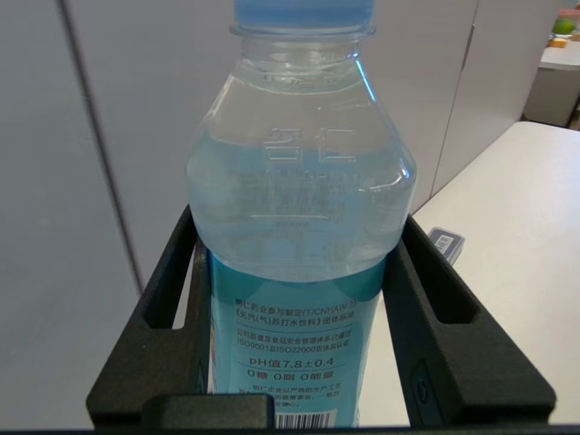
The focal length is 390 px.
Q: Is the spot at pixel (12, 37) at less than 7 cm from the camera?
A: no
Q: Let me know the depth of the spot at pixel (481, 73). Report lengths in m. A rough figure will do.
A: 0.48 m
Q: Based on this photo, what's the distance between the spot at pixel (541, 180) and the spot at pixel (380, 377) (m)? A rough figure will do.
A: 0.44 m
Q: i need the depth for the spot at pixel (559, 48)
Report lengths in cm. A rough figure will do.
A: 148 cm
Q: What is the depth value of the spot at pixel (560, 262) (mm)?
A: 440 mm
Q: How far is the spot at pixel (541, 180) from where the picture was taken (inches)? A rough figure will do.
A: 23 in
